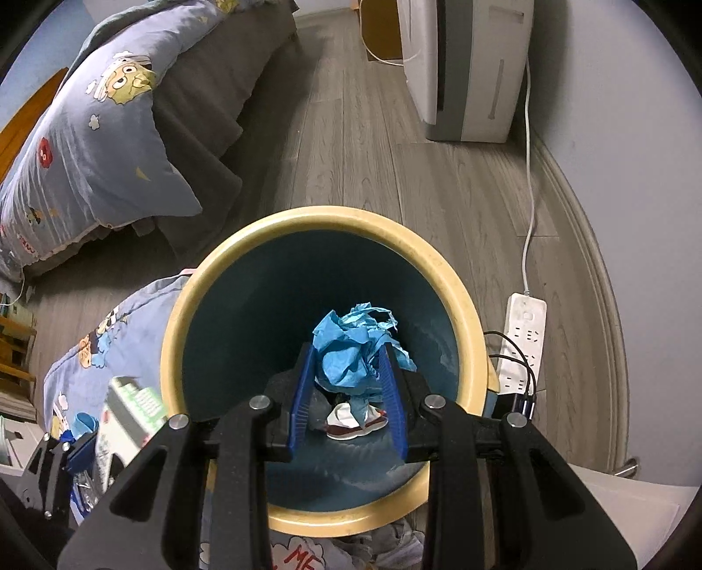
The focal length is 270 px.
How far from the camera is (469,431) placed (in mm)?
62

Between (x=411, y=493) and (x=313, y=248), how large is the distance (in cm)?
21.3

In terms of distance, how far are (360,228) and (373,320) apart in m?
0.107

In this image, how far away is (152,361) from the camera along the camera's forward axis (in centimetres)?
21.9

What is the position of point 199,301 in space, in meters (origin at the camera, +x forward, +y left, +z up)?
(0.216, 0.132, -0.013)

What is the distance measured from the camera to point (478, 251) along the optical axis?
1.511 ft

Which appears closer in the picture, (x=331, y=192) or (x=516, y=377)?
(x=516, y=377)

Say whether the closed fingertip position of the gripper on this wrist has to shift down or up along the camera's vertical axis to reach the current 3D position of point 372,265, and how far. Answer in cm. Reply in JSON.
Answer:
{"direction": "up", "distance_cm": 5.6}

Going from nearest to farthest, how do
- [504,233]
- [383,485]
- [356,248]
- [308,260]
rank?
[383,485], [356,248], [308,260], [504,233]

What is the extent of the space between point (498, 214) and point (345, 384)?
1.717 feet

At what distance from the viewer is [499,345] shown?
386mm

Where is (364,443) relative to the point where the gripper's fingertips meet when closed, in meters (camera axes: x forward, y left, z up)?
(0.215, -0.024, -0.190)

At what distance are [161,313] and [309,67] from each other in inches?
47.34

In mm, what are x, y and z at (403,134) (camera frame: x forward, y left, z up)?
(611, -146, 395)

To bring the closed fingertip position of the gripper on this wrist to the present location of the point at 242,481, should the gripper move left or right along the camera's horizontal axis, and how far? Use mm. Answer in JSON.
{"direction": "left", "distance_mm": 25}

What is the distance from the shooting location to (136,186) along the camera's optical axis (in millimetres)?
323

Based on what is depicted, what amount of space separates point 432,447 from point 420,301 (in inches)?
6.53

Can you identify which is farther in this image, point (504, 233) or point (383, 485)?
point (504, 233)

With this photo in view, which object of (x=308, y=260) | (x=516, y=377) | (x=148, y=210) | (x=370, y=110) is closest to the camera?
(x=308, y=260)

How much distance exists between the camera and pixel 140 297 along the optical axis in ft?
0.828

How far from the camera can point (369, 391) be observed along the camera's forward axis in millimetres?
119

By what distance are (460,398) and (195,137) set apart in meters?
0.623

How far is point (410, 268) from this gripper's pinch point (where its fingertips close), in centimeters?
10.3

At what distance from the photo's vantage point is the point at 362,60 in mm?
863

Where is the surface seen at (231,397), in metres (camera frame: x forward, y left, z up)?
(0.251, 0.122, -0.117)

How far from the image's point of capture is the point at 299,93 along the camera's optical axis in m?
0.792

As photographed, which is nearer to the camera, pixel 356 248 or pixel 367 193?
pixel 356 248
